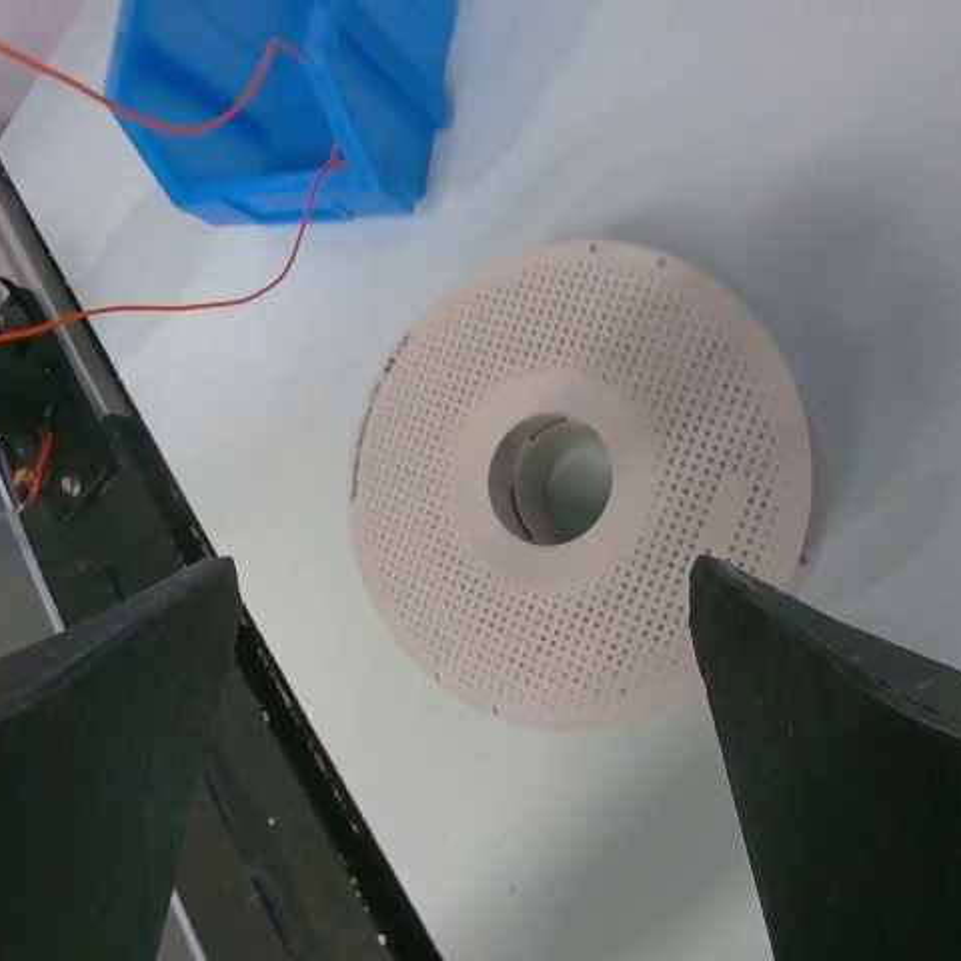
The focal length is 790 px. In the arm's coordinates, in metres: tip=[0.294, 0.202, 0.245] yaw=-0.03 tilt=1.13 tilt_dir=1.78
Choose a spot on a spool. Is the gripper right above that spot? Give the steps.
Spool: at (593, 401)
Where the gripper would land: (665, 602)
Offset right in the picture ~ -0.023 m
Offset up in the picture ~ 0.079 m
Picture right, in the arm's axes = (cos(yaw), sin(yaw)) = (cos(-0.03), sin(-0.03)) = (1.000, -0.030)
Picture up, in the arm's axes = (-sin(yaw), cos(yaw)) = (0.030, 1.000)
Move = offset right * picture right + offset up * picture up = -0.023 * (1.000, -0.030) + 0.079 * (0.030, 1.000) = (-0.021, 0.080) m
New position = tip + move = (0.294, 0.202) + (-0.021, 0.080) = (0.273, 0.282) m
Length of the move = sqrt((-0.021)**2 + 0.080**2) = 0.083 m
Lined up (within 0.02 m)? 0.083 >= 0.02, so no
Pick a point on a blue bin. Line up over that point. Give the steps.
Blue bin: at (367, 85)
Where the gripper would land: (665, 602)
Offset right in the picture ~ -0.126 m
Offset up in the picture ~ 0.250 m
Picture right, in the arm's axes = (cos(yaw), sin(yaw)) = (cos(-0.03), sin(-0.03)) = (1.000, -0.030)
Picture up, in the arm's axes = (-sin(yaw), cos(yaw)) = (0.030, 1.000)
Move = offset right * picture right + offset up * picture up = -0.126 * (1.000, -0.030) + 0.250 * (0.030, 1.000) = (-0.118, 0.254) m
New position = tip + move = (0.294, 0.202) + (-0.118, 0.254) = (0.176, 0.456) m
Length of the move = sqrt((-0.118)**2 + 0.254**2) = 0.280 m
Already lined up (within 0.02 m)? 0.280 >= 0.02, so no
